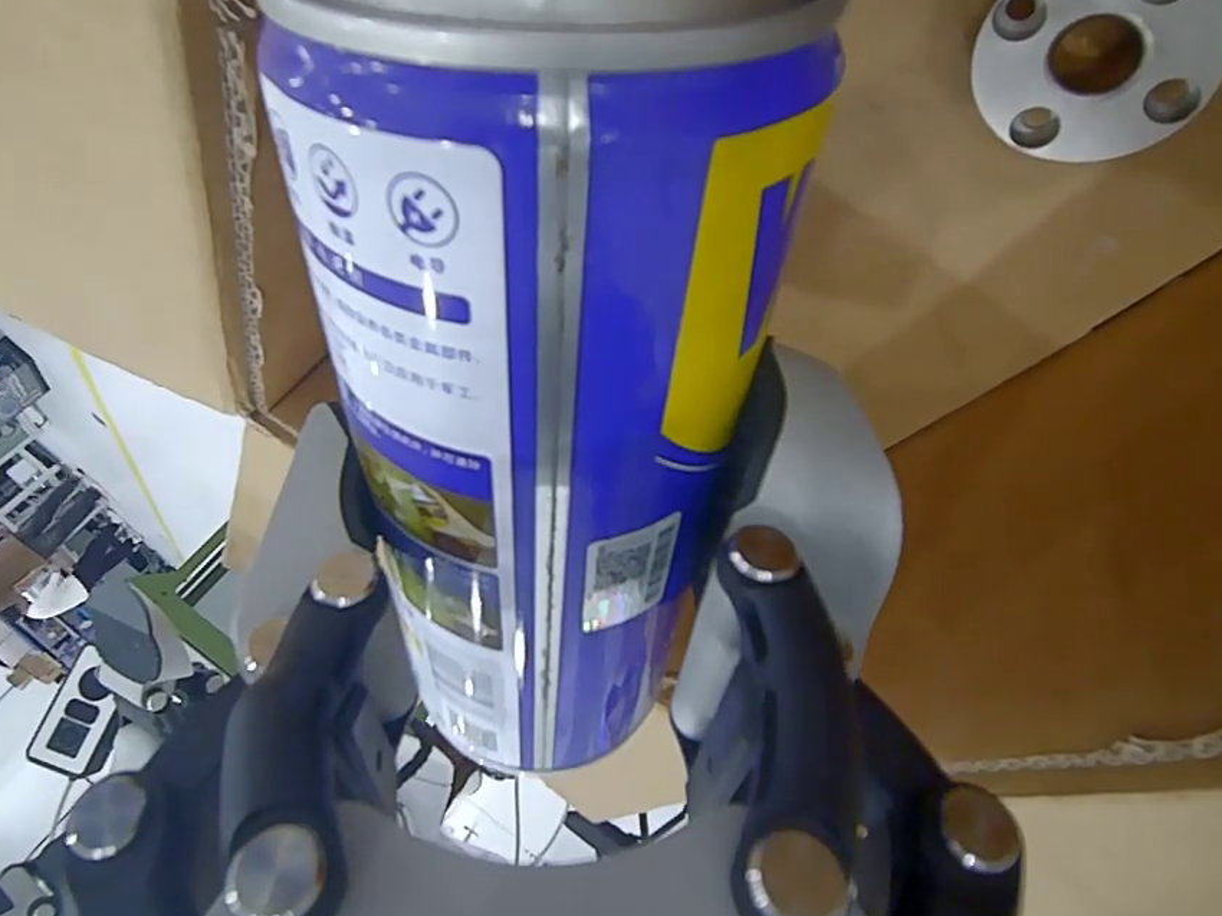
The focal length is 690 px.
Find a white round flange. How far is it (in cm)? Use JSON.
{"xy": [1101, 52], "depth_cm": 16.1}
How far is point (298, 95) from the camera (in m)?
0.066
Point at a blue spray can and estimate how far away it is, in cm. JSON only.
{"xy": [532, 249], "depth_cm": 6.7}
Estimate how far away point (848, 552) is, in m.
0.090
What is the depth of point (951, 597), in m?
0.209
